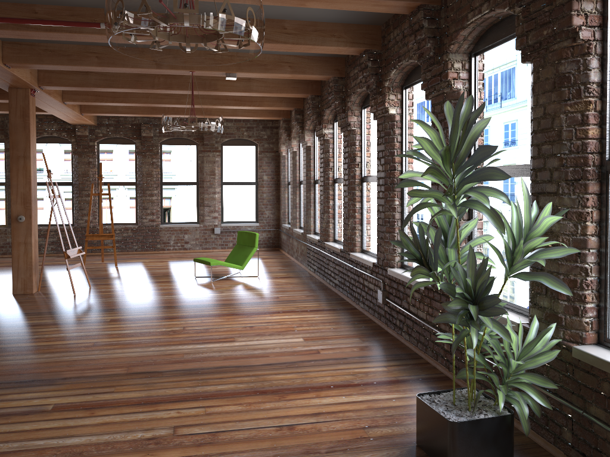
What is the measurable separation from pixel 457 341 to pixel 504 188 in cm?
153

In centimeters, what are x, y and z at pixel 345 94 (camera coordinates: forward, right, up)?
(732, 56, 152)

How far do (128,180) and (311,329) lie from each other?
337 inches

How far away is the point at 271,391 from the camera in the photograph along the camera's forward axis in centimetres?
410

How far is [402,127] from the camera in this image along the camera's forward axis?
19.0 feet

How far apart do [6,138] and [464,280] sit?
1231 centimetres

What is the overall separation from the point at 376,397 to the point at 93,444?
198 centimetres

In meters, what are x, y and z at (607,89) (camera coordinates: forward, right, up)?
(2.92, 1.67, 0.63)

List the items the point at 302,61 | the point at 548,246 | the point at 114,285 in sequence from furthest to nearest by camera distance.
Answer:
1. the point at 114,285
2. the point at 302,61
3. the point at 548,246

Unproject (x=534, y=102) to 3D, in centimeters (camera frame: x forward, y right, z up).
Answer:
(329, 143, 63)

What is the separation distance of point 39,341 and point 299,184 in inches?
272

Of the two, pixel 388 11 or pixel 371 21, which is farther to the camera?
pixel 371 21

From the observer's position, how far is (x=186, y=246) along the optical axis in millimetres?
13125

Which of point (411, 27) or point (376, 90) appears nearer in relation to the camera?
point (411, 27)

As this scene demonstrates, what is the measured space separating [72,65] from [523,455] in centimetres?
633

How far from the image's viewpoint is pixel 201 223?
13229 millimetres

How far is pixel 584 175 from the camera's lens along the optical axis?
2970 millimetres

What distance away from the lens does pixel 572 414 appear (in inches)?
118

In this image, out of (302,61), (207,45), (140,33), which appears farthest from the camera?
(302,61)

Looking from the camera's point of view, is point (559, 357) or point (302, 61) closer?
point (559, 357)

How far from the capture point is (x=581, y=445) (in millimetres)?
2921

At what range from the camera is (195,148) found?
13.3 meters

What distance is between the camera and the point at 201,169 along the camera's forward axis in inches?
519
